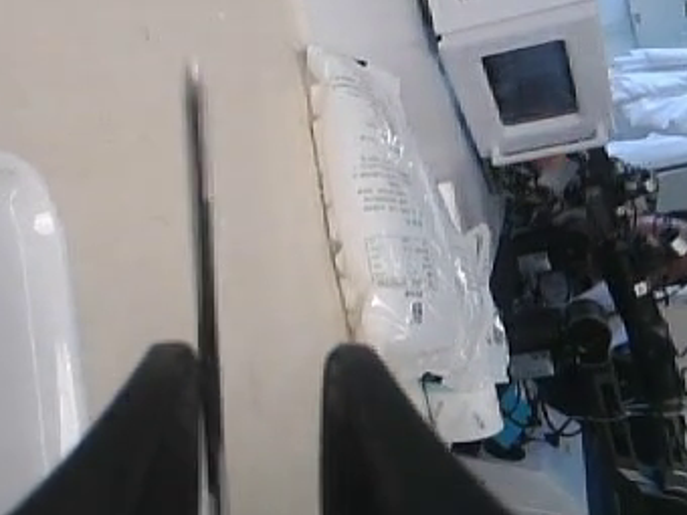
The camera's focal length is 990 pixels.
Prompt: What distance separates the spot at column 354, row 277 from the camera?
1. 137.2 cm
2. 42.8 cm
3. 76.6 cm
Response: 3

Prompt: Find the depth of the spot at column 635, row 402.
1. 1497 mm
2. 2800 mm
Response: 1

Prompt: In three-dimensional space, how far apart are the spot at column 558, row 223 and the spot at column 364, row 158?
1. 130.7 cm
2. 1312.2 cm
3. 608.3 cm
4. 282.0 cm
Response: 1

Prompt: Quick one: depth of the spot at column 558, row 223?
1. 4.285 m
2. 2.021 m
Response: 2

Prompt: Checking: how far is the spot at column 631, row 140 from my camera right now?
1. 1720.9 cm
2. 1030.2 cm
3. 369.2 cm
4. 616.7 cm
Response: 3

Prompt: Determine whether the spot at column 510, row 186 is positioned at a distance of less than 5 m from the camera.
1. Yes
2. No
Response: 1

